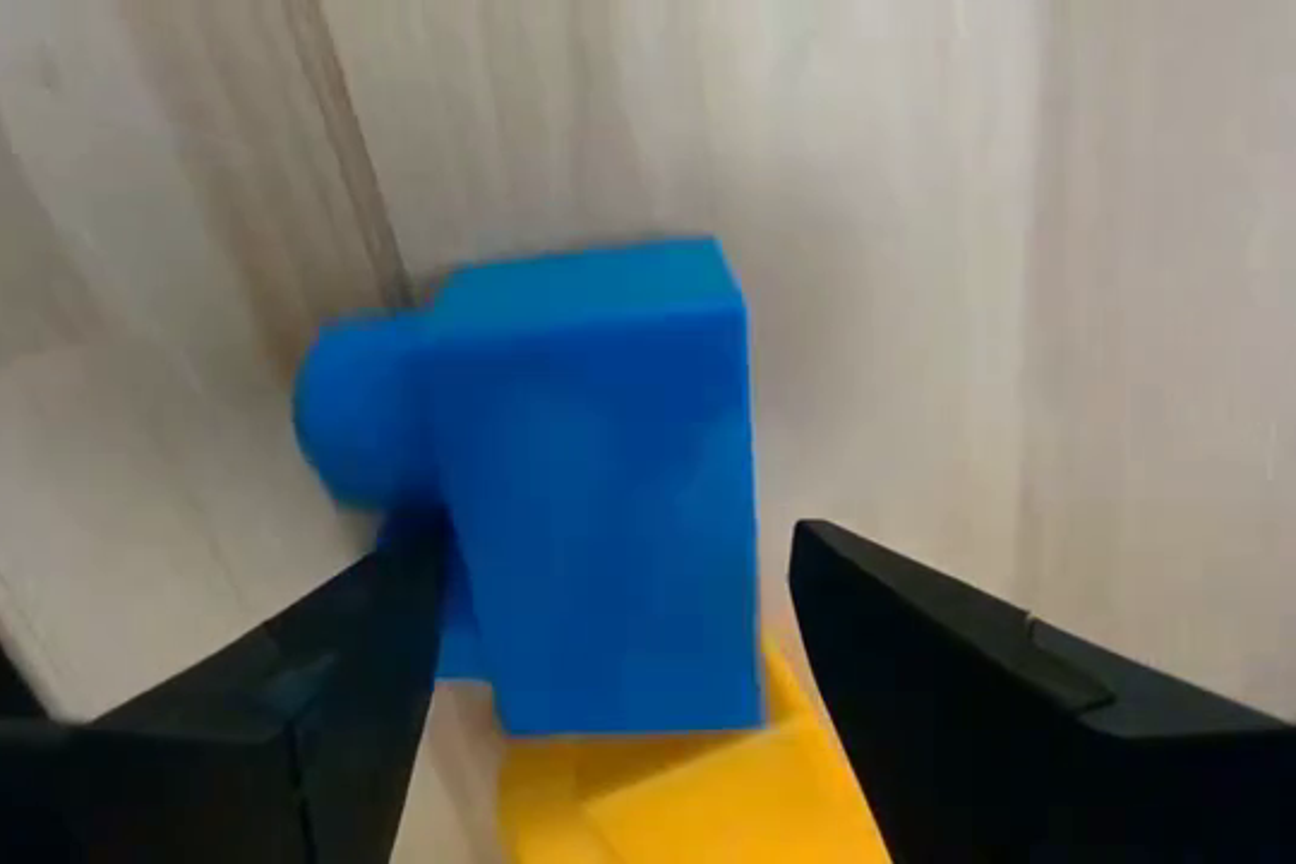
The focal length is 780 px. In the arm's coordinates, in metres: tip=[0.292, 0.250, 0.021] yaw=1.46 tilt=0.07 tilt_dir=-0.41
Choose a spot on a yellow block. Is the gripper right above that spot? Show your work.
Yellow block: pixel (673, 793)
Spot straight below the gripper: (622, 565)
Gap right in the picture ≈ 0.010 m
Gap up in the picture ≈ -0.041 m
Picture right, in the arm's axes = (cos(yaw), sin(yaw)) = (cos(1.46), sin(1.46)) = (0.111, 0.994)
Picture up, in the arm's axes = (-sin(yaw), cos(yaw)) = (-0.994, 0.111)
Move = gap right * picture right + gap up * picture up = 0.010 * (0.111, 0.994) + (-0.041) * (-0.994, 0.111) = (0.042, 0.005) m
Goal = tip + move = (0.292, 0.250) + (0.042, 0.005) = (0.334, 0.255) m
Length of the move = sqrt(0.042^2 + 0.005^2) = 0.042 m
Lined up (within 0.02 m)? 0.042 >= 0.02, so no
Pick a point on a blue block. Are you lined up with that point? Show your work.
Blue block: pixel (586, 481)
Spot straight below the gripper: (622, 565)
Gap right in the picture ≈ -0.005 m
Gap up in the picture ≈ 0.019 m
Picture right, in the arm's axes = (cos(yaw), sin(yaw)) = (cos(1.46), sin(1.46)) = (0.111, 0.994)
Picture up, in the arm's axes = (-sin(yaw), cos(yaw)) = (-0.994, 0.111)
Move = gap right * picture right + gap up * picture up = -0.005 * (0.111, 0.994) + 0.019 * (-0.994, 0.111) = (-0.019, -0.003) m
Goal = tip + move = (0.292, 0.250) + (-0.019, -0.003) = (0.273, 0.247) m
Length of the move = sqrt((-0.019)^2 + (-0.003)^2) = 0.019 m
Lined up (within 0.02 m)? 0.019 < 0.02, so yes
